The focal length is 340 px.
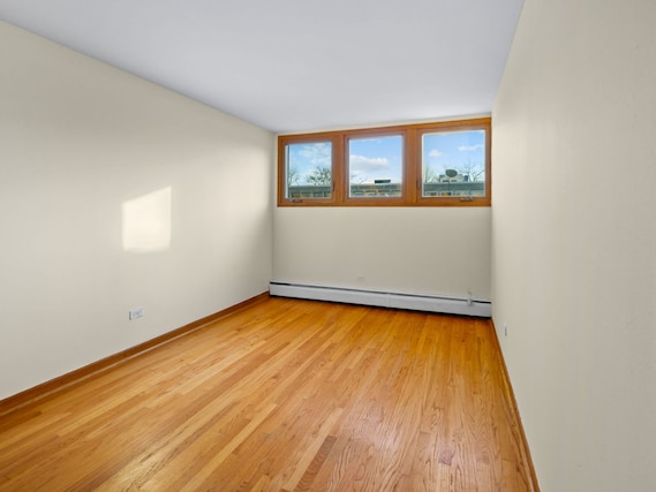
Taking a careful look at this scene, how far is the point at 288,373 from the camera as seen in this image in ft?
9.05

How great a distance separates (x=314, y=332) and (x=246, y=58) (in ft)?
8.83

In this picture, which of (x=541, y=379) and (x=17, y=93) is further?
(x=17, y=93)

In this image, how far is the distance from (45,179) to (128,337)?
4.79 feet

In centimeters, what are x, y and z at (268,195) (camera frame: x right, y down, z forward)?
(-91, -78, 521)

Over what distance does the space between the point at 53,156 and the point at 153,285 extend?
136cm

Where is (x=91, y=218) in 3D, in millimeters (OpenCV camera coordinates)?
(-1887, -223, 2789)

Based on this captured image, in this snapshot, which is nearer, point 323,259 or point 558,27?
point 558,27

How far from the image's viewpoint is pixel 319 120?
452 centimetres

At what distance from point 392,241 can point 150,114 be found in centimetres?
313

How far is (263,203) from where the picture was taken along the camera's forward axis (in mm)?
5106

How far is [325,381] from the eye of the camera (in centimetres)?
261

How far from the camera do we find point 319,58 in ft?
8.88

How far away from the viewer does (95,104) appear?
2.79 metres

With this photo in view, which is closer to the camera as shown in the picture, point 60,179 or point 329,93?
point 60,179

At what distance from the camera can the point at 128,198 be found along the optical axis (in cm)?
309

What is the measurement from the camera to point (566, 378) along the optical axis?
1.09 metres

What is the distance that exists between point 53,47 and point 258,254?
3.10 metres

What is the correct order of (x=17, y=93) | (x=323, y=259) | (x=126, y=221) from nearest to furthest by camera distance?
1. (x=17, y=93)
2. (x=126, y=221)
3. (x=323, y=259)

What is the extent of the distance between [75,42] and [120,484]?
2887 millimetres

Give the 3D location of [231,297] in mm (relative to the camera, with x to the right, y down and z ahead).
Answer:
(-1253, 675, 4462)

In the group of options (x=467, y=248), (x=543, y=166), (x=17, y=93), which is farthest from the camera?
(x=467, y=248)

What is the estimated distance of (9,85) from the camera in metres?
2.30
